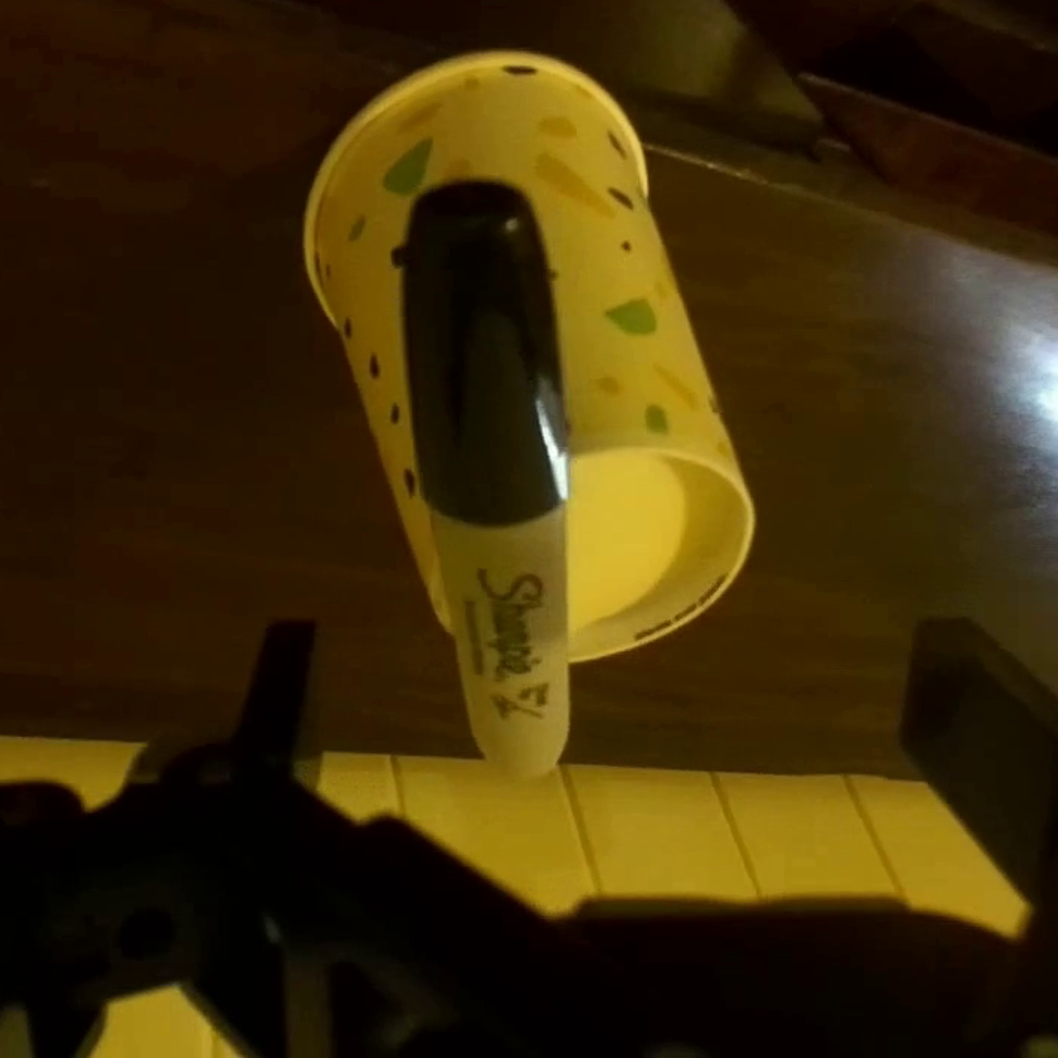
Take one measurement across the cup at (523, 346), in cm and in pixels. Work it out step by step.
Real span ≈ 13.0 cm
Edge pixels: (424, 69), (631, 648)
Apparent span = √((631 − 424)² + (648 − 69)²) = 615 px
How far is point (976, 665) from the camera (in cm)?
14.2
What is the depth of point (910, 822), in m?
0.540
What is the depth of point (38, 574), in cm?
33.1
